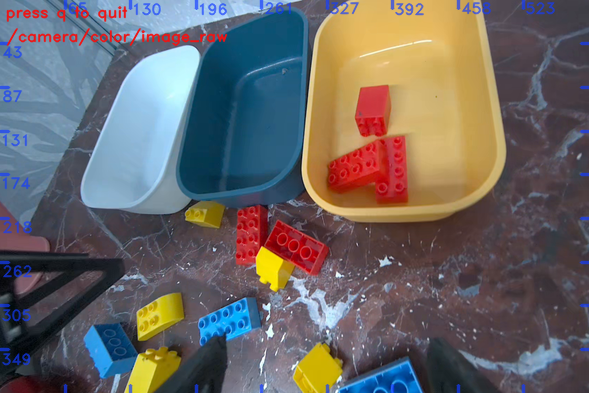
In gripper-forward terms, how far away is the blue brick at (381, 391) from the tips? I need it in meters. 0.050 meters
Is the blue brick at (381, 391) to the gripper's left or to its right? Right
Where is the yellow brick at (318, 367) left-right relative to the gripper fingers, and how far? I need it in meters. Left: 0.002 meters
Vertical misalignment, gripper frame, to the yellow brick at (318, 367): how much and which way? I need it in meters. Down: 0.122 meters
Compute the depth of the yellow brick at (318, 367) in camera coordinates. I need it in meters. 0.210 meters
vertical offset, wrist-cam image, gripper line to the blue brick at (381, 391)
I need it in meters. Down: 0.123 meters
